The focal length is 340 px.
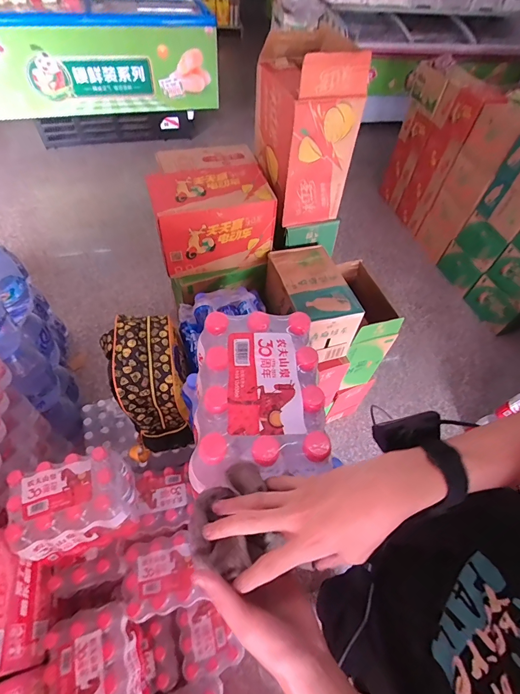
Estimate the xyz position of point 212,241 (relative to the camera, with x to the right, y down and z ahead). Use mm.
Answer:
(-138, -309, 1005)

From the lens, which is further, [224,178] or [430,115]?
[430,115]

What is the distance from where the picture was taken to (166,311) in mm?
2155

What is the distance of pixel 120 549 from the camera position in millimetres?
968

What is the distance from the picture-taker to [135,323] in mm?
890

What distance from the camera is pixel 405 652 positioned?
0.417 metres

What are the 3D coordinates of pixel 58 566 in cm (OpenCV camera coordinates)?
(-51.4, 56.0, 87.7)

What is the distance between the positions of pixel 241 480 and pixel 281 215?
87.2 cm

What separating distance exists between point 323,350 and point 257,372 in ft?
2.238

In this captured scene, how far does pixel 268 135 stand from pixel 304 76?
0.232 metres

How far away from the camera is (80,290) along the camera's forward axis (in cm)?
204.7

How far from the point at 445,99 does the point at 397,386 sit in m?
1.641

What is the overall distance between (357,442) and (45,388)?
134.7 centimetres

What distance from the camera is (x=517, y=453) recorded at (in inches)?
12.45

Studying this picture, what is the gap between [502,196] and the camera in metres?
2.013

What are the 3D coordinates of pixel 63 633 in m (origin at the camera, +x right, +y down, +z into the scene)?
(-0.480, 0.698, 0.839)

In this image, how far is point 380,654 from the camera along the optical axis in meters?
0.446

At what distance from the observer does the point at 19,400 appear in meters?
1.038

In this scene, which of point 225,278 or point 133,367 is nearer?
point 133,367

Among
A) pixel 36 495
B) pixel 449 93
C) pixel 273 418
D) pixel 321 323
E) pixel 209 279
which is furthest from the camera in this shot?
pixel 449 93

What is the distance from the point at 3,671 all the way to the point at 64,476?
36.9cm

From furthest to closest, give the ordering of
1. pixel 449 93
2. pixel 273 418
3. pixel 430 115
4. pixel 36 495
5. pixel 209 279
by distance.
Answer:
pixel 430 115 → pixel 449 93 → pixel 209 279 → pixel 36 495 → pixel 273 418

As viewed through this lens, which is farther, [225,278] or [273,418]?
[225,278]
